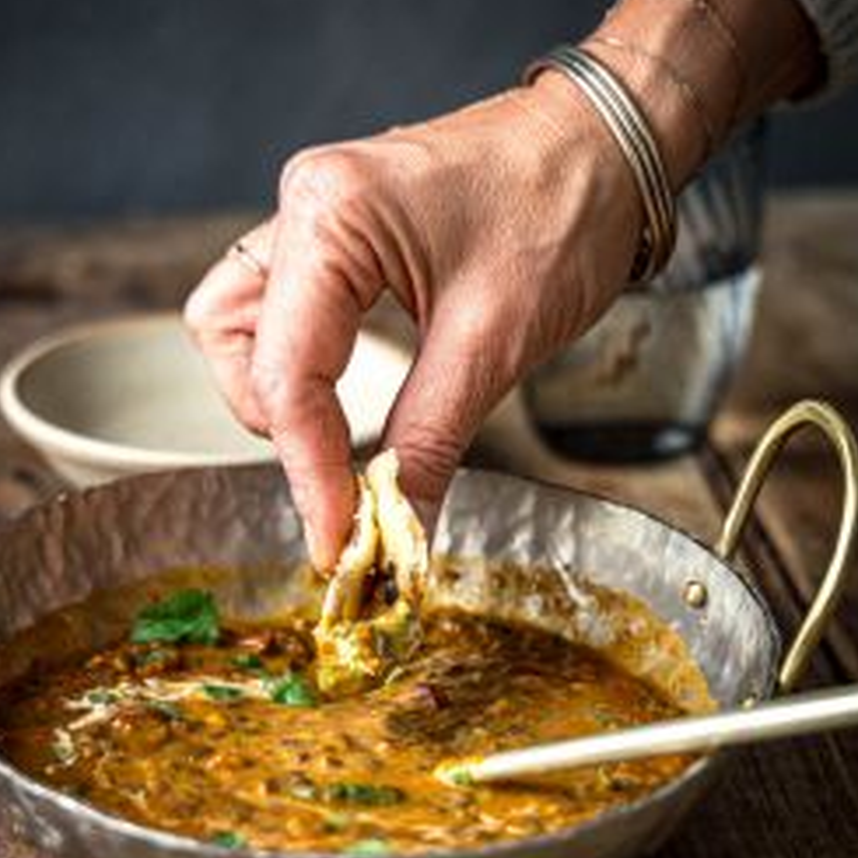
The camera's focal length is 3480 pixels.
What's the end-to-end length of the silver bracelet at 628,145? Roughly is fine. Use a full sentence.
The true length of the silver bracelet at 628,145, not its pixel size, is 6 centimeters.
